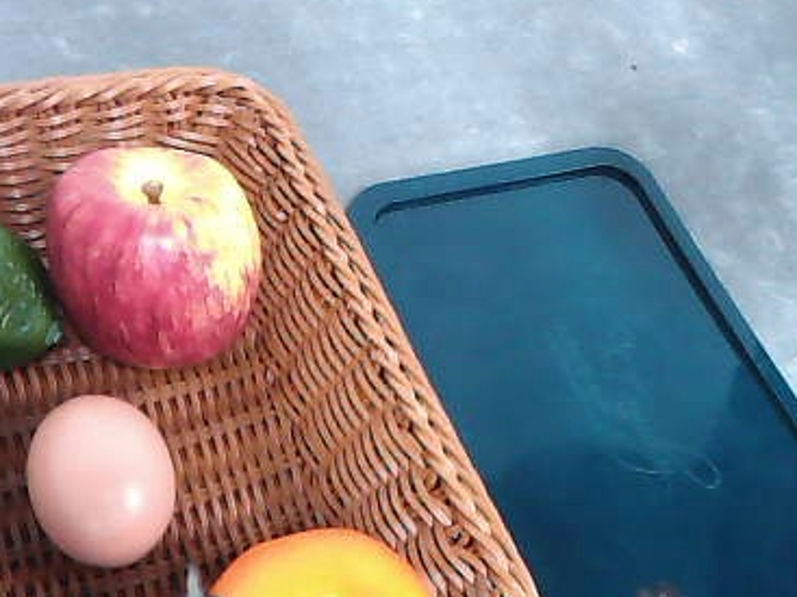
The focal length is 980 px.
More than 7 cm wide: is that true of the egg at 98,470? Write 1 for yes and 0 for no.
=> 0
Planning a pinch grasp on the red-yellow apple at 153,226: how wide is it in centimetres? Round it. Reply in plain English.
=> Approximately 7 cm.
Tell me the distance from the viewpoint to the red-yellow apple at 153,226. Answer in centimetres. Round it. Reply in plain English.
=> I'd say 32 cm.
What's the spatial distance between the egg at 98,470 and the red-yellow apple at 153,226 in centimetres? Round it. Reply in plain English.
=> That's roughly 8 cm.
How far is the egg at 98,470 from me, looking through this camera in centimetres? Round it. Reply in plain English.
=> The depth is 30 cm.
